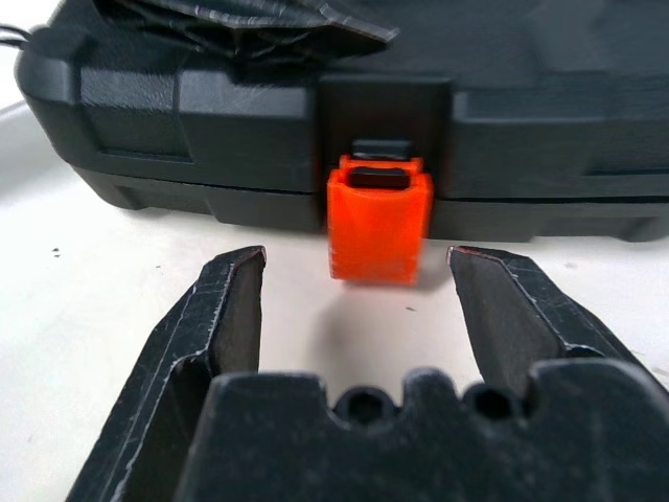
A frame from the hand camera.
**The orange latch @ (379, 199) width, in cm? Round it. Answer in a sentence.**
I'd put it at 3 cm.

